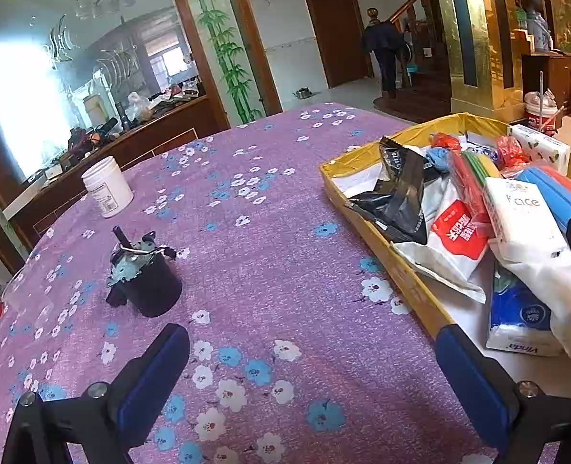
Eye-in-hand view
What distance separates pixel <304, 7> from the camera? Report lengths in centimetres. About 373.3 cm from the camera.
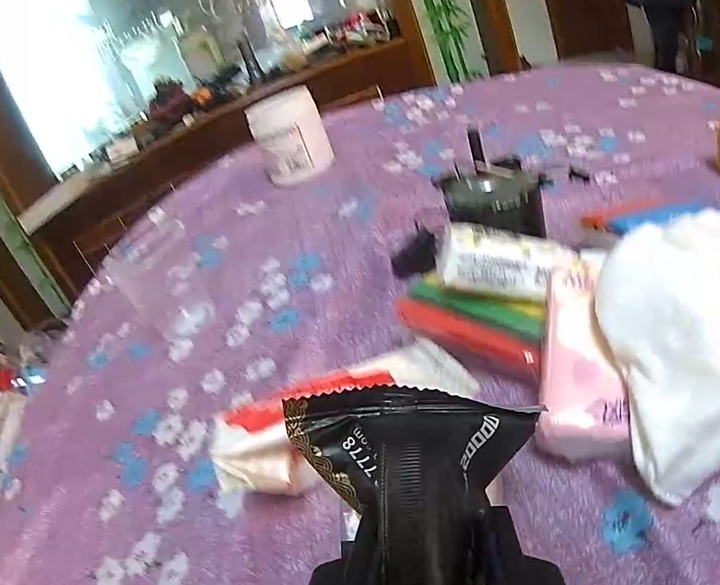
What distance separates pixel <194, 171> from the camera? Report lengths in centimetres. About 123.9 cm from the camera.
